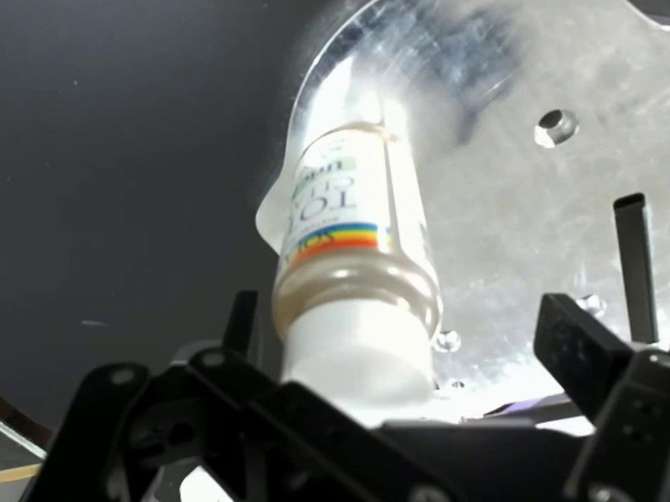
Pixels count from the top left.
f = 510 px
Looking through the camera, the surface at (x=486, y=107) is about 7.7 inches away.
Between the bottle near (x=355, y=229) and the surface at (x=469, y=132), the one that comes first in depth is the bottle near (x=355, y=229).
For the surface at (x=407, y=474) versus the surface at (x=652, y=329), the deeper object is the surface at (x=652, y=329).
From where the picture was taken, the surface at (x=15, y=208) is about 10.0 inches away.
From where the picture was taken, the surface at (x=82, y=254) is about 10.7 inches away.
